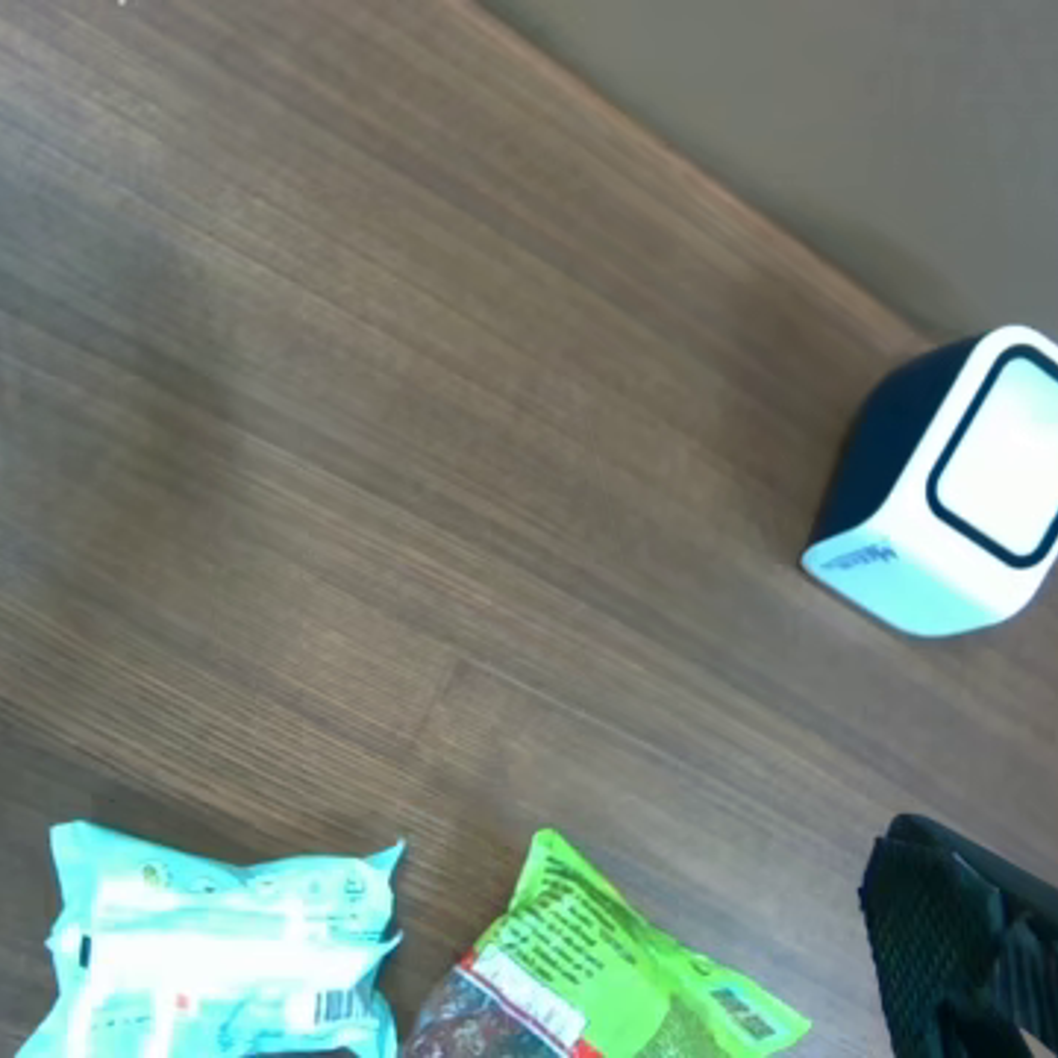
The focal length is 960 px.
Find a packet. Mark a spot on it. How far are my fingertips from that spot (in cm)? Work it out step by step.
Where the fingertips would meet: at (390, 869), depth ≈ 9.5 cm
Packet: at (216, 956), depth ≈ 31.2 cm
Ahead = object depth − fingertip depth = 31.2 − 9.5 = 21.7 cm
Right of the fingertips ≈ -6.0 cm
Down from the fingertips ≈ 10.6 cm
Straight-line distance = √(ahead² + right² + down²) = √(21.7² + (-6.0)² + 10.6²) = 24.9 cm
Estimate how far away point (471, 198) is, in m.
0.433
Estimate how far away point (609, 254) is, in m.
0.452
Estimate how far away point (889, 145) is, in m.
0.429
